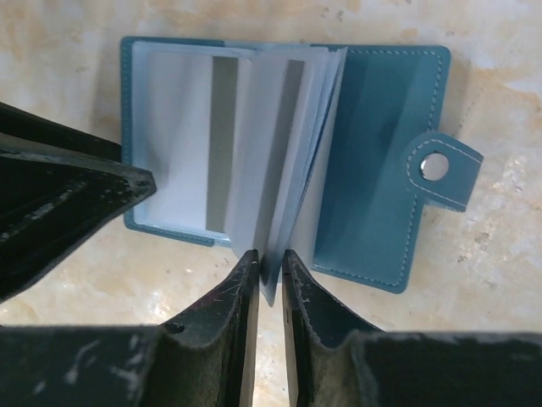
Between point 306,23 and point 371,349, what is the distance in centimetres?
16.3

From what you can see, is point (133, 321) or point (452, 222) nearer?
point (452, 222)

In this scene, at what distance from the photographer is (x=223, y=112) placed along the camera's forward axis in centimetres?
17.3

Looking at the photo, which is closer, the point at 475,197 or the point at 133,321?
the point at 475,197

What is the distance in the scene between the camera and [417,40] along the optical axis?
15.2 cm

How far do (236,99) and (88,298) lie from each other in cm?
16.9

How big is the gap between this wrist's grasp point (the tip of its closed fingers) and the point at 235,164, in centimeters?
5.1

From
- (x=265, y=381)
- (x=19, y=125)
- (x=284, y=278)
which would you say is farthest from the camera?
(x=265, y=381)

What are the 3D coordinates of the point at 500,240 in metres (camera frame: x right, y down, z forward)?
(0.102, 0.016, 0.159)

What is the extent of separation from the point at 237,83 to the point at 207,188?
0.053m

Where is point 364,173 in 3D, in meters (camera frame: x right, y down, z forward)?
(0.042, -0.014, 0.165)

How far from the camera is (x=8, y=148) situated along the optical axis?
0.124 metres

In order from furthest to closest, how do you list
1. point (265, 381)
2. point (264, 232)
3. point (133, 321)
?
1. point (133, 321)
2. point (265, 381)
3. point (264, 232)

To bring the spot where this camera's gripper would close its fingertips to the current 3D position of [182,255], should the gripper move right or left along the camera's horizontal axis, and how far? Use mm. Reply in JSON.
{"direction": "left", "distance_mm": 51}

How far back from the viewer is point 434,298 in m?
0.173

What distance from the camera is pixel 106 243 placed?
0.228 m

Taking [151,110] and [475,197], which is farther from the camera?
[151,110]

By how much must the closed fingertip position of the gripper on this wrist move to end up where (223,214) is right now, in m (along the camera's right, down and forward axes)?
(-0.023, -0.016, 0.036)

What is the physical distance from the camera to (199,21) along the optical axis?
0.180 m

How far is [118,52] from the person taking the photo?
197 millimetres

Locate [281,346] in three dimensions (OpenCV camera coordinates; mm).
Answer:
(6, 80, 205)

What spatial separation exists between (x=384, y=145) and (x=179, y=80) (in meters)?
0.101

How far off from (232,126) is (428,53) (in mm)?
90

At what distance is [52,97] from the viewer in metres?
0.217

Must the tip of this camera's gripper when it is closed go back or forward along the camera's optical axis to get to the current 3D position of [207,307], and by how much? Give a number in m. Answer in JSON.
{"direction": "back", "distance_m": 0.062}

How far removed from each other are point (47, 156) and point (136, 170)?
0.138 feet

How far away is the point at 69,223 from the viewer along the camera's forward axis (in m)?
0.154
